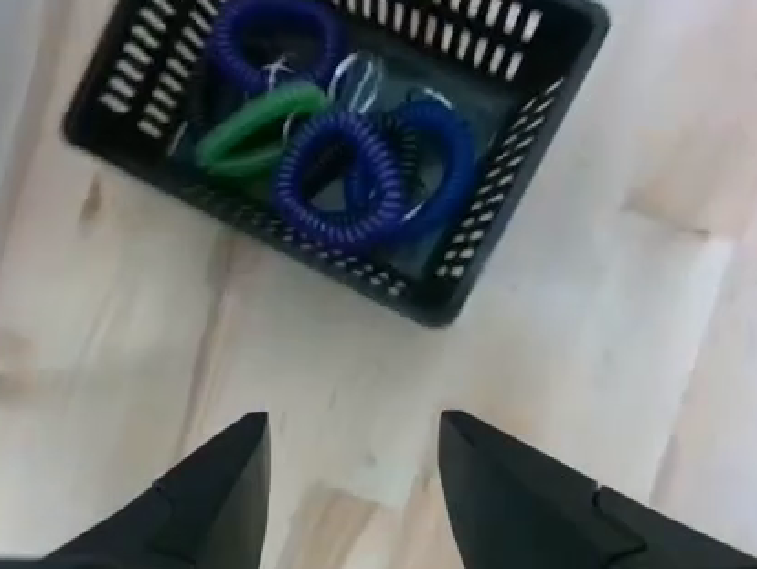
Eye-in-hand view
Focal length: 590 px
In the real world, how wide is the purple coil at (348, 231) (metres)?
0.047 metres
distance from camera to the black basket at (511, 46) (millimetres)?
210 millimetres
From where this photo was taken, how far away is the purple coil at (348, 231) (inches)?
8.6 inches
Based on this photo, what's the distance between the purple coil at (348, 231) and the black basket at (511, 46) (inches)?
3.4 inches
